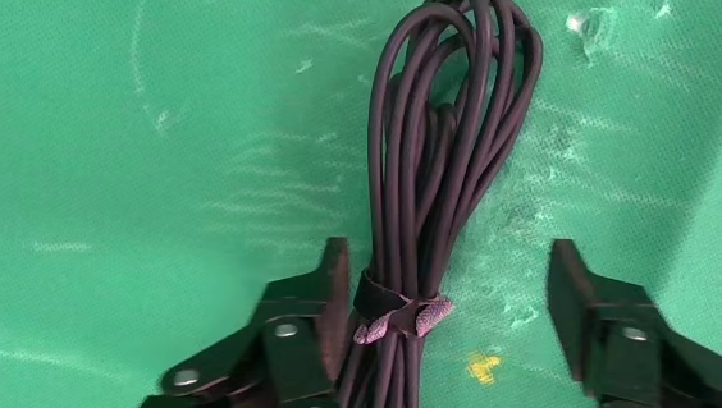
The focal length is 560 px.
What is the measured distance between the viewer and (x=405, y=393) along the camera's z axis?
0.623ft

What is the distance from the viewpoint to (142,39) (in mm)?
203

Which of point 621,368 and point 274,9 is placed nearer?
point 621,368

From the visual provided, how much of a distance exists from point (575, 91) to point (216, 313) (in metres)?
0.15

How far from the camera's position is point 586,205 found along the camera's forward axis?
7.74 inches

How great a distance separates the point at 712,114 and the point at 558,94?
0.06m

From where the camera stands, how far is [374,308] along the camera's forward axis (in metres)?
0.18

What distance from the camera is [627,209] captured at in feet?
0.64

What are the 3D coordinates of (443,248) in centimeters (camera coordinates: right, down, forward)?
(2.7, 1.5, 18.1)

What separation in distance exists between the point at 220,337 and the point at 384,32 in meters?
0.13

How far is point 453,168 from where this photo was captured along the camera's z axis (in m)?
0.17

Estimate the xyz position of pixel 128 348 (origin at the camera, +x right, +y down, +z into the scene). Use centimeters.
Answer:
(-8.9, 5.6, 22.1)

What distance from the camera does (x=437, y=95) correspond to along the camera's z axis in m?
0.19

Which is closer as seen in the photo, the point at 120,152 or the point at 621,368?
the point at 621,368

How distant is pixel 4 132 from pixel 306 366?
6.54 inches

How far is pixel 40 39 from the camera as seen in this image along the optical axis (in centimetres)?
20.7

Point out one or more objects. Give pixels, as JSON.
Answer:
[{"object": "bundled black data cable", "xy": [438, 146]}]
